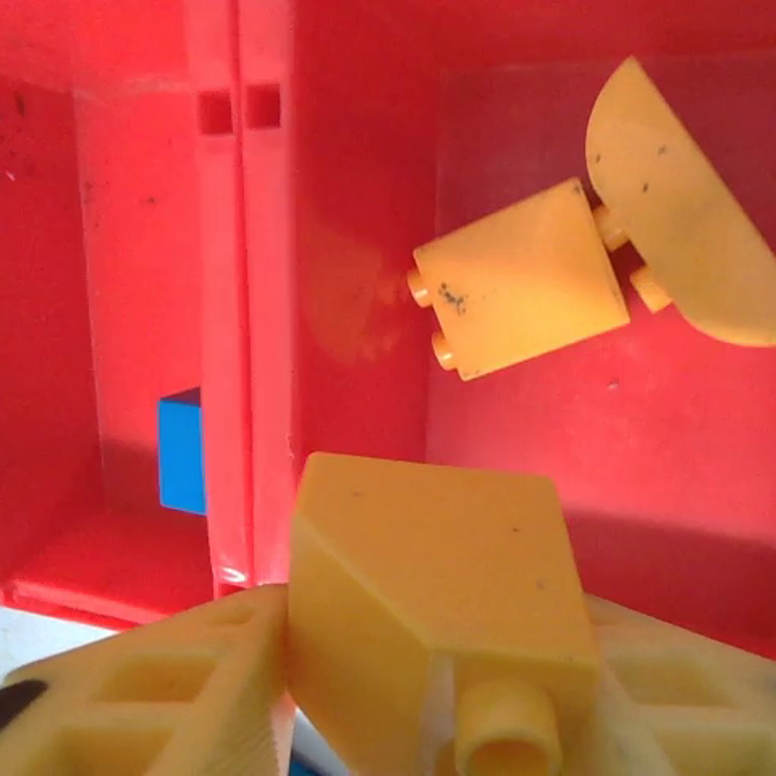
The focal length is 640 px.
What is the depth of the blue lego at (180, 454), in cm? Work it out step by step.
Actual size ≈ 3.3 cm
Edge pixels: (178, 394), (182, 510)
Size in pixels = sqrt((182 - 178)^2 + (510 - 394)^2) = 116 px
Depth = focal length * actual size / size in pixels = 640 * 3.3 / 116 = 18.2 cm
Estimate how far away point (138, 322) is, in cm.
21.0
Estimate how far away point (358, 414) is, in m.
0.14
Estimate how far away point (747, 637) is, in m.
0.17
